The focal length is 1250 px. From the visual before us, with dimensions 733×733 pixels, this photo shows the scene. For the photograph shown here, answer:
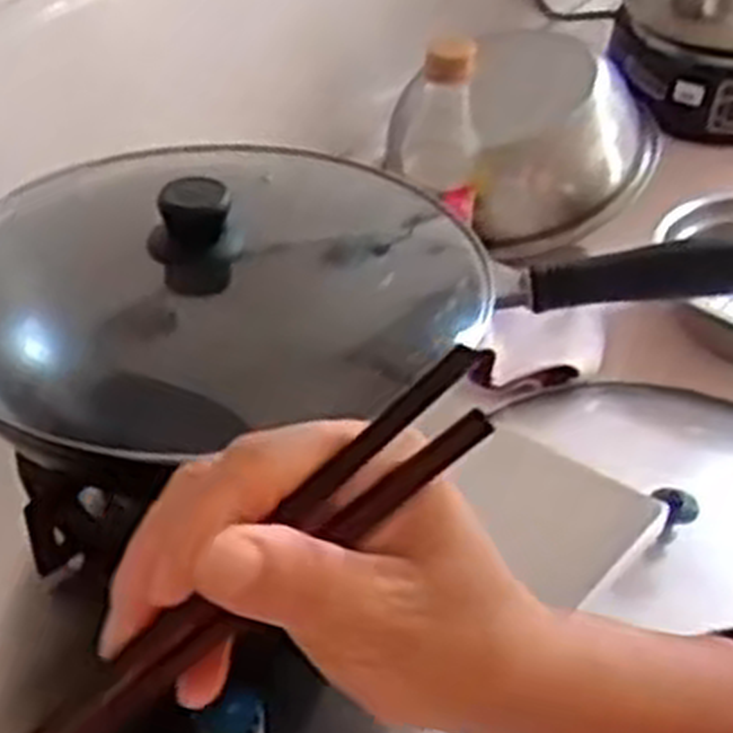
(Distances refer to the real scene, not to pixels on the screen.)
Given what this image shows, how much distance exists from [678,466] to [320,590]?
810mm

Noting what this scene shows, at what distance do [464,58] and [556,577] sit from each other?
428 mm

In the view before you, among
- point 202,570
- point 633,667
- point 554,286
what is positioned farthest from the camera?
point 554,286

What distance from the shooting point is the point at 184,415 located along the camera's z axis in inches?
28.63

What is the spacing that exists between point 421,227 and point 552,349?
0.223m

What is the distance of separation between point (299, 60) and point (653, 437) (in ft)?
2.196

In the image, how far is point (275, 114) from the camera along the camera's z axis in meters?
1.521

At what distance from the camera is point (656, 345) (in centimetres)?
106.4

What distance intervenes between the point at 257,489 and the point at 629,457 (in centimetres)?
80.5

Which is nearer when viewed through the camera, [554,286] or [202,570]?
[202,570]

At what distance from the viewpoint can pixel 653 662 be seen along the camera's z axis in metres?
0.368

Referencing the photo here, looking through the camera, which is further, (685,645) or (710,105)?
(710,105)

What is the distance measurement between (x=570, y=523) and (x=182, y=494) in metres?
0.561

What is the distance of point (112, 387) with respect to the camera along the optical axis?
71.1 centimetres

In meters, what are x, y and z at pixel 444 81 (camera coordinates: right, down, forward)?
(0.060, -0.226, 1.039)

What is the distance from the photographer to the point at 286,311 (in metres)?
0.795

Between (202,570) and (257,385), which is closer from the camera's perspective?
(202,570)

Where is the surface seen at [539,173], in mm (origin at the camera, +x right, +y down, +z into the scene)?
(156, -175, 1200)

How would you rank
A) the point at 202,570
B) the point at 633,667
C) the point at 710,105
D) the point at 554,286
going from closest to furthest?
1. the point at 202,570
2. the point at 633,667
3. the point at 554,286
4. the point at 710,105

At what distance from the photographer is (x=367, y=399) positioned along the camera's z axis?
770 millimetres

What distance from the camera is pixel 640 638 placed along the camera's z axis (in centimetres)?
37.8

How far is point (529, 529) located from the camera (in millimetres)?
826

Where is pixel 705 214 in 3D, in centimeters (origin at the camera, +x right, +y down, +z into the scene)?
(29.8, -13.3, 118.3)
